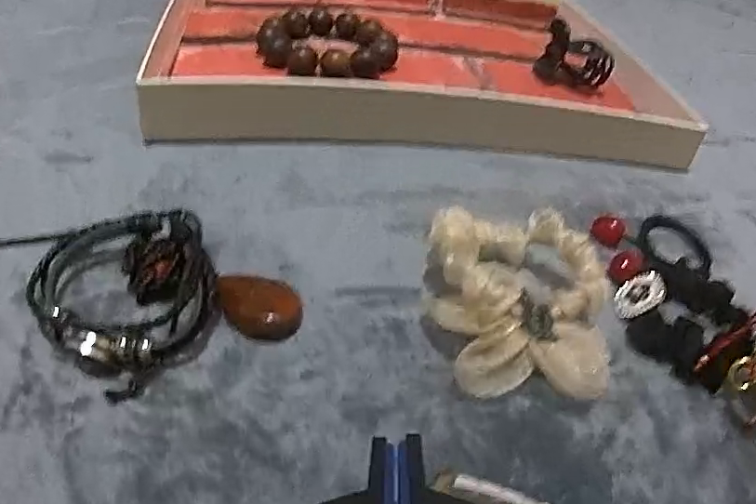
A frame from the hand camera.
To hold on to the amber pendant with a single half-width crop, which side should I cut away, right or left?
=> Right.
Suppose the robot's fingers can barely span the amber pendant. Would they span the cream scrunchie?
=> No.
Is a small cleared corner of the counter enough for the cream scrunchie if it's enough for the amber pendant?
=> No.
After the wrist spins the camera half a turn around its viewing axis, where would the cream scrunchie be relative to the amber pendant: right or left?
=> Left.
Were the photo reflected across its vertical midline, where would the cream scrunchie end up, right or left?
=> Left.
